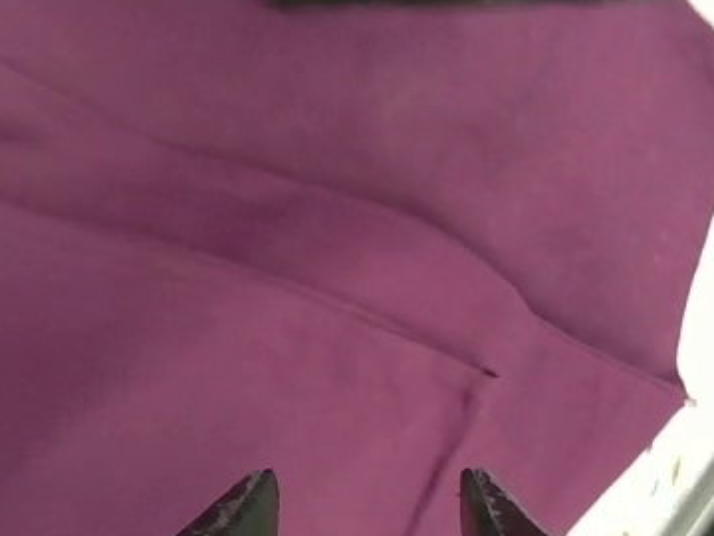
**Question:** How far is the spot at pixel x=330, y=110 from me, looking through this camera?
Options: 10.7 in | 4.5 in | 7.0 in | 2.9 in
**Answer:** 10.7 in

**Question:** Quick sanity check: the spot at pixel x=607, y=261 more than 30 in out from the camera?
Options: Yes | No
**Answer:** No

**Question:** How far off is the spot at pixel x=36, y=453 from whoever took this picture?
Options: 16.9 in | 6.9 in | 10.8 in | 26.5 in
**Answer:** 6.9 in

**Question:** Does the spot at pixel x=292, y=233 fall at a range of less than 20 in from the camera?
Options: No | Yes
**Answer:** Yes

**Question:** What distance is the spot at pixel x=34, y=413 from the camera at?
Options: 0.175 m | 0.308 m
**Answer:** 0.175 m

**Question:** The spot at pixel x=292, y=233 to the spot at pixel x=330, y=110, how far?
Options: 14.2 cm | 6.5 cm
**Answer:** 6.5 cm

